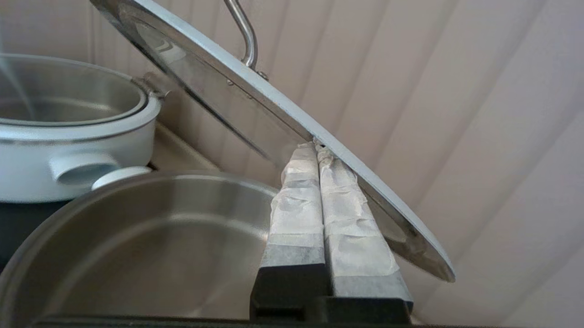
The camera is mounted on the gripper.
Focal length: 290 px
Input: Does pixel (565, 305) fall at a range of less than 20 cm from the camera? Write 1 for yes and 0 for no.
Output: 0
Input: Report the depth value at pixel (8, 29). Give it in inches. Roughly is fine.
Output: 28 in
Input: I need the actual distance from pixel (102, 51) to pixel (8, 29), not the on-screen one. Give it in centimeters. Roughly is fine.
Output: 19 cm
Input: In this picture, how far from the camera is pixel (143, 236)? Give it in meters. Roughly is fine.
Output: 0.39 m
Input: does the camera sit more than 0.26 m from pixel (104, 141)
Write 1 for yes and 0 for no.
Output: 1
